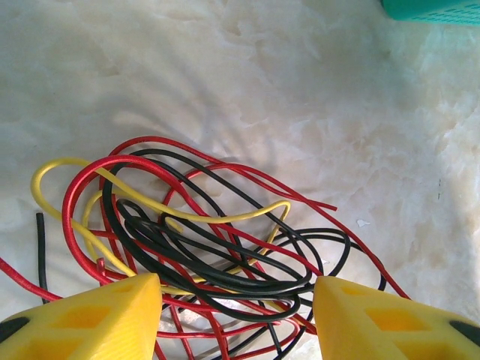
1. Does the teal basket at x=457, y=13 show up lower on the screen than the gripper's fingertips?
no
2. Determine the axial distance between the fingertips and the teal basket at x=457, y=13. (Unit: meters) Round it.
0.21 meters
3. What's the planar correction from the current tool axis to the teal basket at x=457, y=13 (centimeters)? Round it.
right by 18 centimeters, then up by 9 centimeters
